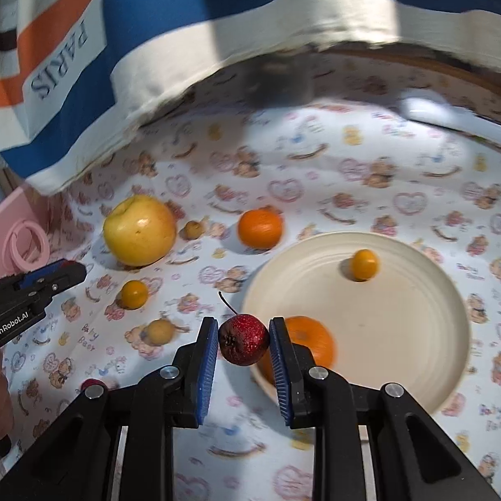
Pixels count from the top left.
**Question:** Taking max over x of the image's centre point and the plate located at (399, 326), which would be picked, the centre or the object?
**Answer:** the object

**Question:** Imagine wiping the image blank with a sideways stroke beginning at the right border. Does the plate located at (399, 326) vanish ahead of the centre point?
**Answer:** yes

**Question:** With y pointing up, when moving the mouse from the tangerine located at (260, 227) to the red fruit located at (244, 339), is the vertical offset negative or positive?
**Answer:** negative

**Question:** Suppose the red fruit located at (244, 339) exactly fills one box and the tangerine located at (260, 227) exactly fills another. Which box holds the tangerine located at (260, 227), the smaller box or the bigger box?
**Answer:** the bigger box

